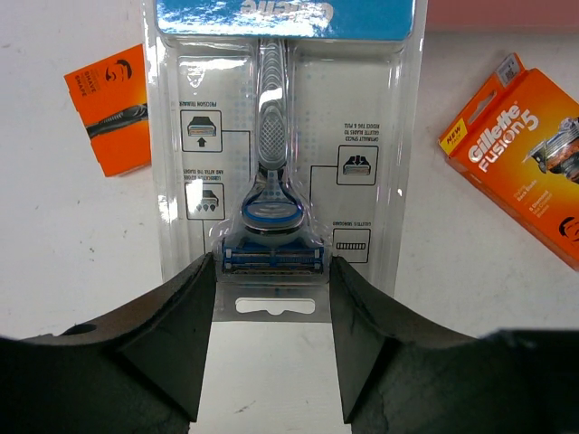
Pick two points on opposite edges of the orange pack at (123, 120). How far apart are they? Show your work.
Actual size ≈ 9.9 cm
Edge pixels: (102, 59), (139, 165)
Apparent size = sqrt((139 - 102)^2 + (165 - 59)^2) = 112 px
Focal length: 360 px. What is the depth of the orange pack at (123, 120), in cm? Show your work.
Depth = focal length * actual size / apparent size = 360 * 9.9 / 112 = 31.8 cm
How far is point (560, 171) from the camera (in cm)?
30.9
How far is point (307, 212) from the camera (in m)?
0.137
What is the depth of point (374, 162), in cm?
13.9
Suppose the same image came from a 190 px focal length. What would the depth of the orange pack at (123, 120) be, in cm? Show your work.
Depth = focal length * actual size / apparent size = 190 * 9.9 / 112 = 16.8 cm
